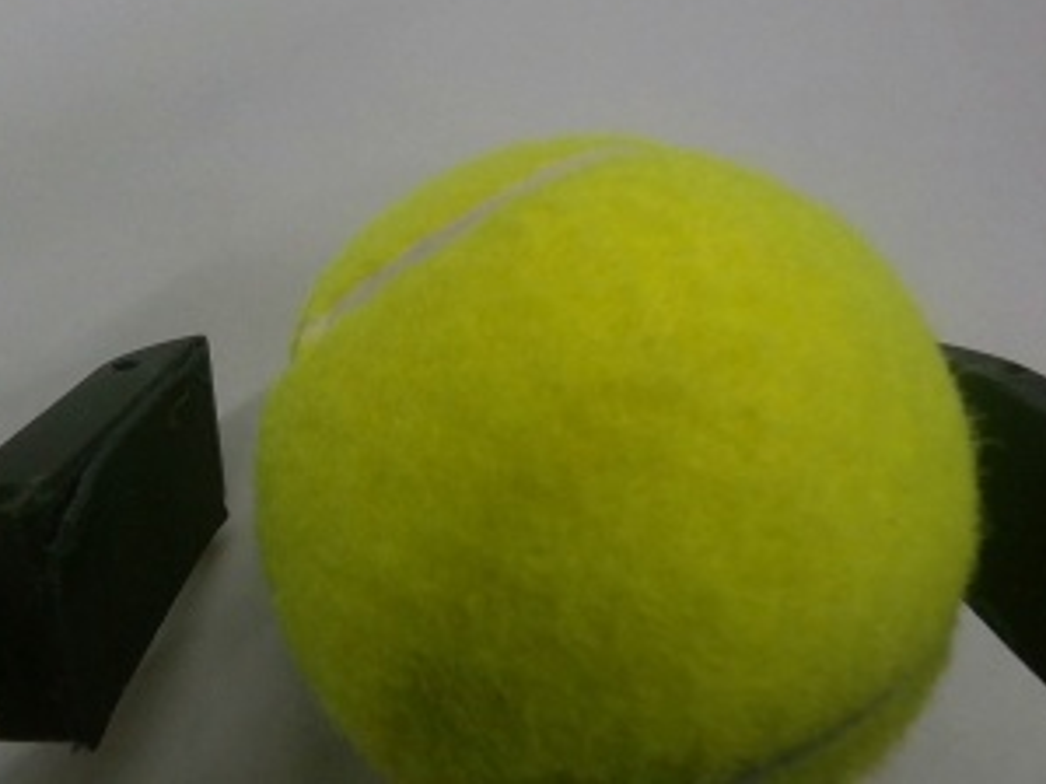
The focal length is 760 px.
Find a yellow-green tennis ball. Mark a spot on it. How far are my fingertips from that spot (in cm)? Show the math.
Where the fingertips would meet: pixel (536, 377), depth ≈ 11.2 cm
Yellow-green tennis ball: pixel (613, 463), depth ≈ 4.8 cm
Ahead = object depth − fingertip depth = 4.8 − 11.2 = -6.4 cm
Right of the fingertips ≈ -0.1 cm
Down from the fingertips ≈ 0.4 cm
Total distance = √(ahead² + right² + down²) = √((-6.4)² + (-0.1)² + 0.4²) = 6.4 cm
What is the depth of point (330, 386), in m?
0.058
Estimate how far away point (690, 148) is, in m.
0.144
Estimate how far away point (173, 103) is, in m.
0.129
